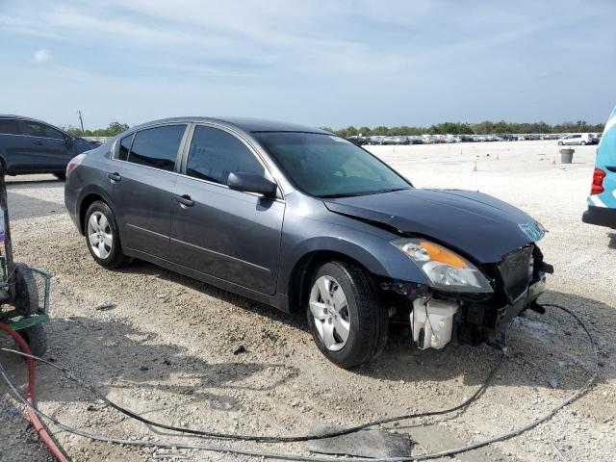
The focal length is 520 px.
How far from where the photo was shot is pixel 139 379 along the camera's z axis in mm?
3410

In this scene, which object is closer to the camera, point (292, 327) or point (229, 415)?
point (229, 415)

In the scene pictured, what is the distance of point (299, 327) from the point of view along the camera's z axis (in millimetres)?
4273

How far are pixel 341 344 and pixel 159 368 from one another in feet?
4.11

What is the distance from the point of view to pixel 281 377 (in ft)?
11.5

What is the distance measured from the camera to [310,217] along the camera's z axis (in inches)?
144

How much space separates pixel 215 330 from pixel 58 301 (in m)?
1.63

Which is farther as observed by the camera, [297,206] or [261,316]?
[261,316]

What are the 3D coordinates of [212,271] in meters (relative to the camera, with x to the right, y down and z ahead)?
(-0.79, 0.34, 4.30)

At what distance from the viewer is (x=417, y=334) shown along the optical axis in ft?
10.8

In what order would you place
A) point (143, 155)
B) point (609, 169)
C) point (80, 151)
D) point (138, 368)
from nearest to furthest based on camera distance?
point (138, 368)
point (143, 155)
point (609, 169)
point (80, 151)

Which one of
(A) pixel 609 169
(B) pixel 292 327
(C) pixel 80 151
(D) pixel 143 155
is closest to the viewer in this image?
(B) pixel 292 327

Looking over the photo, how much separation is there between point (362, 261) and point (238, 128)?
178 cm

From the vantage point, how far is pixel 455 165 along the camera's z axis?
25.8 m

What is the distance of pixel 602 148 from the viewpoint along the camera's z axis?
6.85m

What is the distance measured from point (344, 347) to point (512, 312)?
1.16 m

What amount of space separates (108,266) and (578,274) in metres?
5.12

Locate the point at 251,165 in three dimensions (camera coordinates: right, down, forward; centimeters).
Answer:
(-45, -52, 415)

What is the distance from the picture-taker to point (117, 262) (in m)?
5.44

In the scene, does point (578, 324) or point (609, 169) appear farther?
point (609, 169)

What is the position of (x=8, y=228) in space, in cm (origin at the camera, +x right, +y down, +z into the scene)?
(-195, -2, 341)

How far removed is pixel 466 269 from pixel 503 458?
106 centimetres

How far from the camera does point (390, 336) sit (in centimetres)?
407
